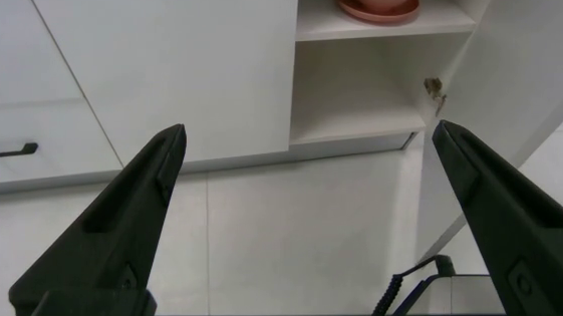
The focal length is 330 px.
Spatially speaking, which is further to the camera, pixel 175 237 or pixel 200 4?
pixel 175 237

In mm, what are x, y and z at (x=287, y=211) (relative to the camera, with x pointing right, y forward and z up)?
(16, 831, -134)

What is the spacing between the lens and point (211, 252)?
75.9cm

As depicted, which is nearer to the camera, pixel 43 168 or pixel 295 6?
pixel 295 6

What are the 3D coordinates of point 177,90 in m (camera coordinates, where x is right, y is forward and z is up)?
(-0.197, 0.634, 0.127)

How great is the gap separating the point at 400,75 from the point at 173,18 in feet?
2.184

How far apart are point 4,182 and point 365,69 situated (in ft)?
3.169

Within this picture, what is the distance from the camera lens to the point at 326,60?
40.23 inches

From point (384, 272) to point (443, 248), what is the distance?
0.155 metres

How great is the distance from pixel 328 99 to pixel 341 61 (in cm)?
18.2

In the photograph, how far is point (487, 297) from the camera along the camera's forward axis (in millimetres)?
447

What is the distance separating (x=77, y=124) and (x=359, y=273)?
0.664 m

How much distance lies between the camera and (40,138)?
675 mm

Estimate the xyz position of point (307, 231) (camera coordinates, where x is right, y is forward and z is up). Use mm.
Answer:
(64, 797, -177)

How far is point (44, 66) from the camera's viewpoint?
0.562 meters

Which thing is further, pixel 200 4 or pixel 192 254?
pixel 192 254

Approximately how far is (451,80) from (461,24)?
137 mm

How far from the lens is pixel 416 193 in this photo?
0.875 meters

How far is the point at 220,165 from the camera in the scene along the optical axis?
2.922 ft

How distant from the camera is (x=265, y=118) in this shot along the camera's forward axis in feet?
2.398

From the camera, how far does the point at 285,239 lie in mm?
783
